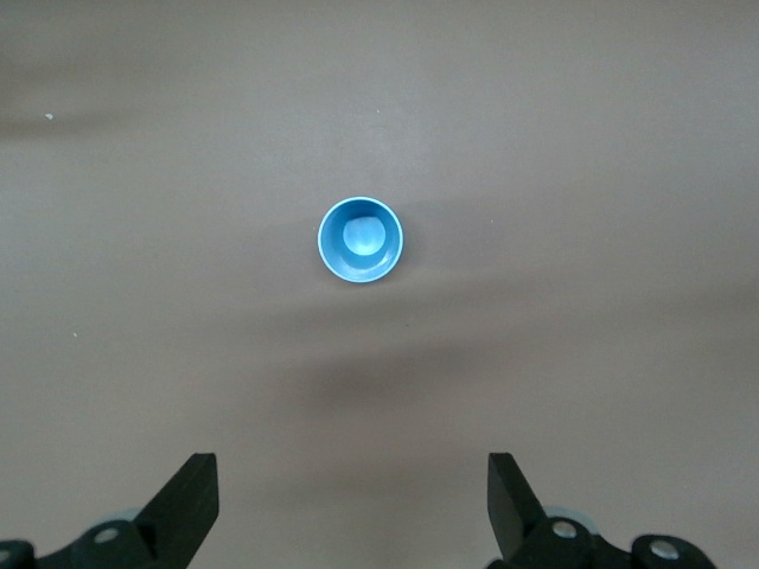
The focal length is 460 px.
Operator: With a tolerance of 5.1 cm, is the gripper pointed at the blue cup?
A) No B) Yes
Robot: A
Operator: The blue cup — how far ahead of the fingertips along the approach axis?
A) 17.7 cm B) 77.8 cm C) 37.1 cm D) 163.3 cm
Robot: C
